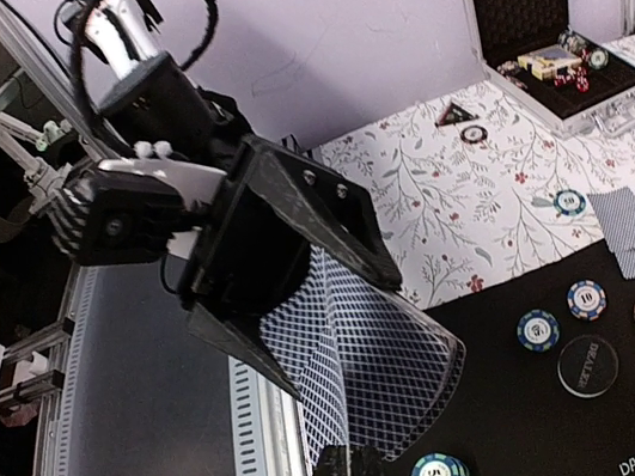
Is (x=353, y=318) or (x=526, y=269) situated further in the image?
(x=526, y=269)

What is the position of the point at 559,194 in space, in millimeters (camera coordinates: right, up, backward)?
(288, 55, -428)

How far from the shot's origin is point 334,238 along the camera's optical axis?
0.155 meters

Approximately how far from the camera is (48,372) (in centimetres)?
60.8

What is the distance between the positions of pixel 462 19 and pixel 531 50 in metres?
0.129

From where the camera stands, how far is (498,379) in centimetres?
34.1

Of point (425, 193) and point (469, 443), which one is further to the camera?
point (425, 193)

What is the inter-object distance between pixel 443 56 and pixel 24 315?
306.1 centimetres

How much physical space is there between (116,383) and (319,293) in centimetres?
52.5

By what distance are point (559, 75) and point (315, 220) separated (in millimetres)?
577

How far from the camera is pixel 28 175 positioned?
105.7cm

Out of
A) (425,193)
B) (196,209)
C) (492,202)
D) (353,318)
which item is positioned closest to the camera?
(353,318)

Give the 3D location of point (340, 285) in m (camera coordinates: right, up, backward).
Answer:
(0.009, -0.019, -0.162)

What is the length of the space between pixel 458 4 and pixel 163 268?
661 millimetres

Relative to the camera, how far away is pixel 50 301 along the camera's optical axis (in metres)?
2.307

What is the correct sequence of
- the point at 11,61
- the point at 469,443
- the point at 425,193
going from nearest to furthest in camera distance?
the point at 469,443 < the point at 425,193 < the point at 11,61

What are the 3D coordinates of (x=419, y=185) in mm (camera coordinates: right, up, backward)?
(135, 70, -531)

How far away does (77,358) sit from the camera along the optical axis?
627 millimetres

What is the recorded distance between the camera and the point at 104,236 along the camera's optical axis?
14.3 cm

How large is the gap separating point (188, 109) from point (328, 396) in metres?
0.185

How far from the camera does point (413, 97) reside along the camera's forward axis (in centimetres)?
69.9

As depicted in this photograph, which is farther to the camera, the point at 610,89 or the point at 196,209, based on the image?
the point at 610,89

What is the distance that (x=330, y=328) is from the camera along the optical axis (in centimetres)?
15.6
